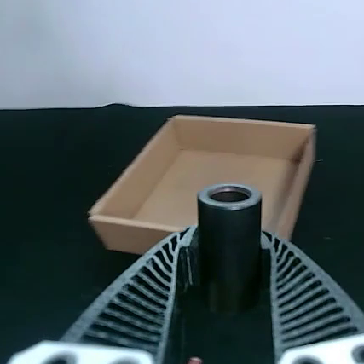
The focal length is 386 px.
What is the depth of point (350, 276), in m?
0.291
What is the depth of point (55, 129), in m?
0.540
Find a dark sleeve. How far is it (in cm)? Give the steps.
Location: (229, 220)
Opposite edges: (229, 185), (230, 313)
Size in the image = √((230 − 229)² + (313 − 185)²) = 128 px
Real size ≈ 4.0 cm
Distance = focal length × real size ÷ size in the image = 386 × 4.0 ÷ 128 = 12.1 cm
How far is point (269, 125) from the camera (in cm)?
38.7
